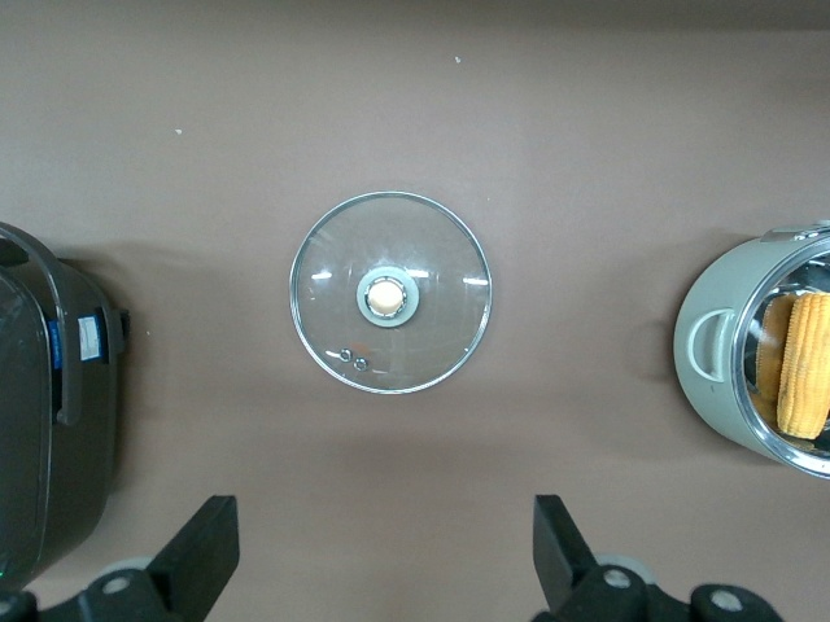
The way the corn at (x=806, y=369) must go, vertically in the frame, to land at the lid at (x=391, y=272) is up.
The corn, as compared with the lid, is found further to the right in the image.
